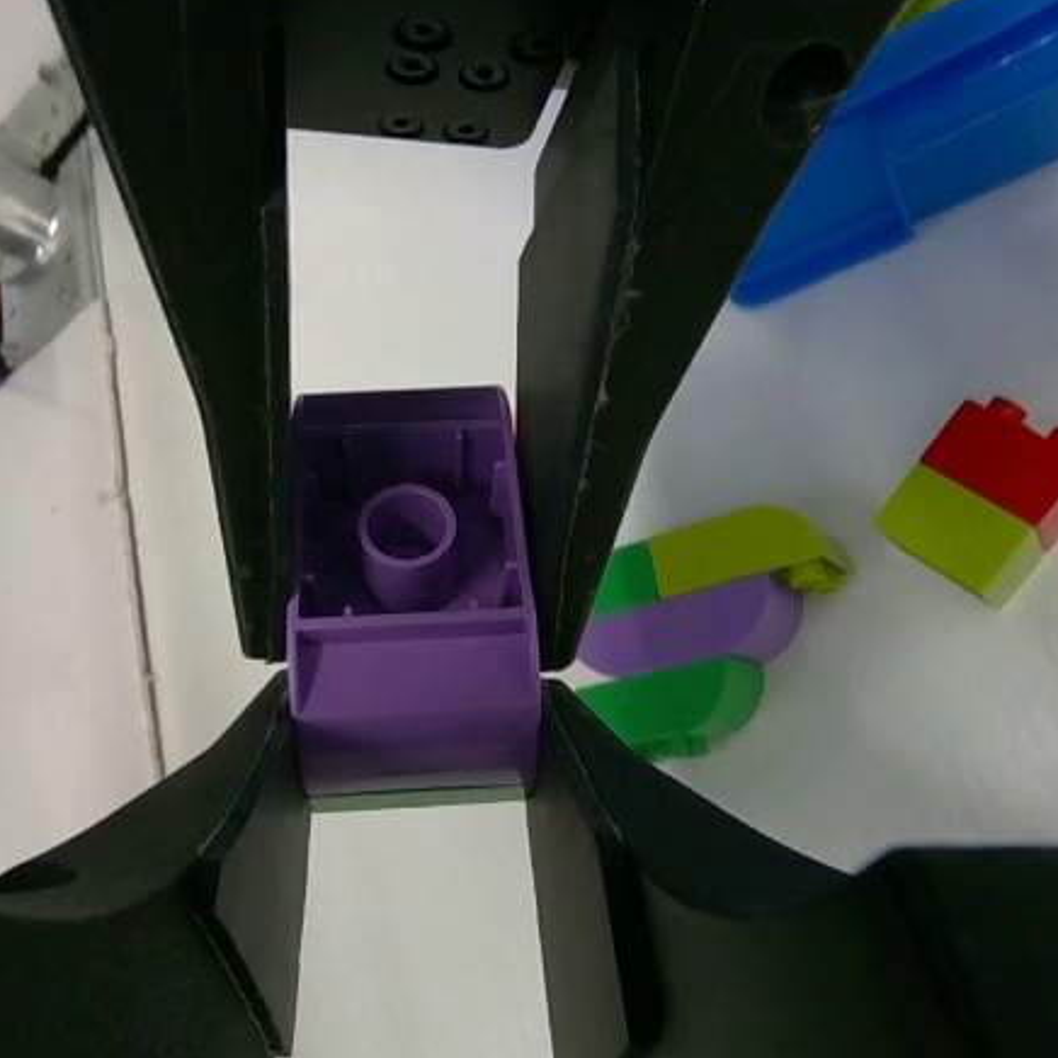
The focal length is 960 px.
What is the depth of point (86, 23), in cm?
8.0
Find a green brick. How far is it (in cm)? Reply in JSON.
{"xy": [670, 712], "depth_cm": 26.7}
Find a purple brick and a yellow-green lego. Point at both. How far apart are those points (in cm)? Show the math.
Purple brick: at (411, 622), depth ≈ 12.3 cm
Yellow-green lego: at (935, 518), depth ≈ 23.5 cm
Difference in the image plane ≈ 12.8 cm
Depth difference = 23.5 - 12.3 = 11.2 cm
Straight-line distance = √(difference in the image plane² + depth difference²) = √(12.8² + 11.2²) = 17.0 cm
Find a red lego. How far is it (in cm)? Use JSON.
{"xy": [1037, 476], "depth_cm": 22.3}
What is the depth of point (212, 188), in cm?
9.1
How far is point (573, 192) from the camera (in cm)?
11.6
